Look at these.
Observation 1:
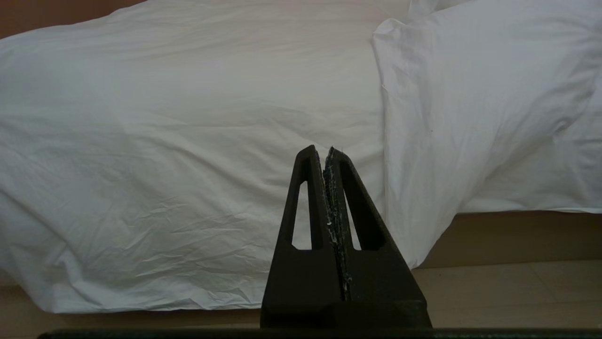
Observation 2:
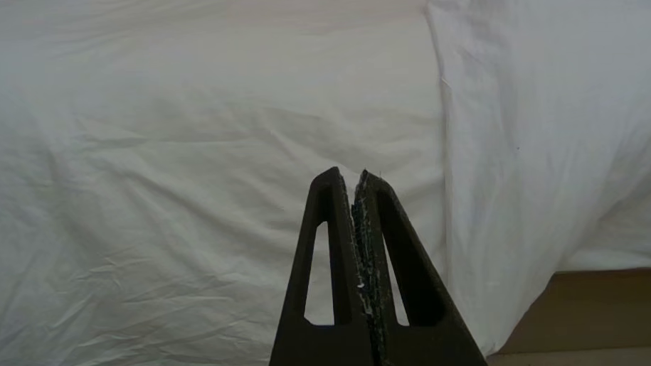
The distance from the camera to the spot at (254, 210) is 52.3 cm.
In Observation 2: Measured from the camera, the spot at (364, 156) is 51.6 cm away.
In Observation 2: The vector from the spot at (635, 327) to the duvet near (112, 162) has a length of 95.7 cm.
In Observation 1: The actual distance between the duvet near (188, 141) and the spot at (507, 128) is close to 51.5 cm.
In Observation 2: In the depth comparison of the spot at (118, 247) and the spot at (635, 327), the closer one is the spot at (118, 247).
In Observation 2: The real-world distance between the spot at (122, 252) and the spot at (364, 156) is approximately 29.6 cm.
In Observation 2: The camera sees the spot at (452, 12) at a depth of 60.9 cm.
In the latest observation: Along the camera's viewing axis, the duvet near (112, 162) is 50.5 cm out.
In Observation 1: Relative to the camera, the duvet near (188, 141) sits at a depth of 51.4 cm.
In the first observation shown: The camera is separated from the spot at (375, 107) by 51.8 cm.
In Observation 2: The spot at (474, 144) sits 49.8 cm from the camera.
